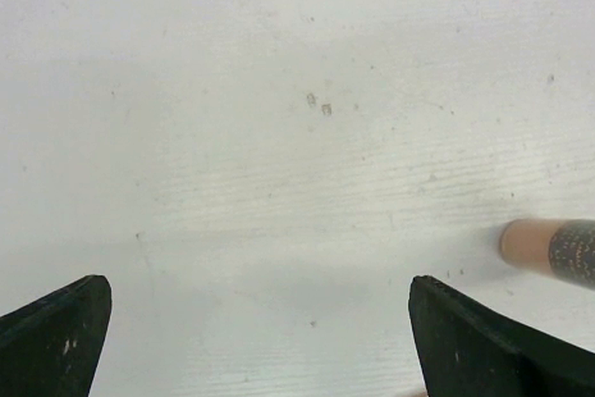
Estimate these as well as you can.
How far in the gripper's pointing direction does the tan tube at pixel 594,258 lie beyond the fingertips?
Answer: About 1 in.
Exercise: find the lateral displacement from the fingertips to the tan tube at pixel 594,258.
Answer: Right: 5 in.
